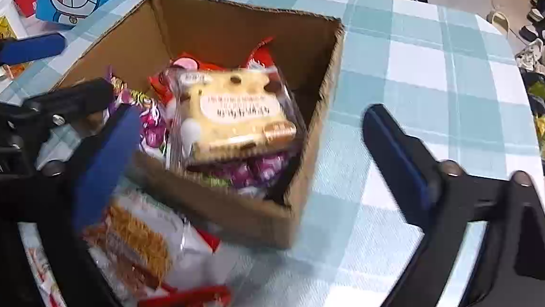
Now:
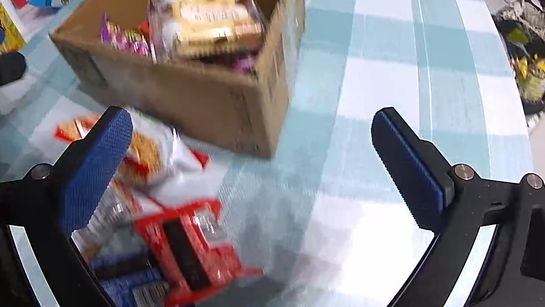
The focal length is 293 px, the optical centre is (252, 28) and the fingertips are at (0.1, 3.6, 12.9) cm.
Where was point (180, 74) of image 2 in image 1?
[199, 187]
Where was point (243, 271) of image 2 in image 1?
out of view
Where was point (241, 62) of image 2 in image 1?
[267, 161]
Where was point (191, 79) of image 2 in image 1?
[211, 194]
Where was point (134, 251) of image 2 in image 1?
out of view
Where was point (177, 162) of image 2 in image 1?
[186, 249]
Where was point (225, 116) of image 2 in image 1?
[244, 219]
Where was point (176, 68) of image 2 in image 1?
[194, 182]
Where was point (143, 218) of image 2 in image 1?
[148, 300]
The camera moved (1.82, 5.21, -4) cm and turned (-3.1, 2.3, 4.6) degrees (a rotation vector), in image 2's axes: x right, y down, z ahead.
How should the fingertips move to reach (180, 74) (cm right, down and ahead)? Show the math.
Same point in image 1: (199, 187)
Lens distortion: too large to triangulate
Depth by eye: about 18.9 cm
Right of the camera = (x - centre x) * depth / focal length = (180 - 252) * 18.9 / 293 = -4.6 cm
Down from the camera = (y - centre y) * depth / focal length = (74 - 28) * 18.9 / 293 = 3.0 cm
From the fingertips = (right, down, depth) - fingertips = (-4.6, 3.0, 18.9) - (0.1, 3.6, 12.9) = (-4.7, -0.6, 6.0) cm
Between the fingers? no
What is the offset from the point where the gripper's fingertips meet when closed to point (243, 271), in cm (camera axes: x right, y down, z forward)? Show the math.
Same point in image 1: out of view, so can't triangulate
Depth by eye: about 15.1 cm
Right of the camera: about -0.6 cm
Down from the camera: about 16.7 cm
From the fingertips = (right, down, depth) - fingertips = (-0.6, 16.7, 15.1) - (0.1, 3.6, 12.9) = (-0.7, 13.1, 2.2) cm
Between the fingers? no
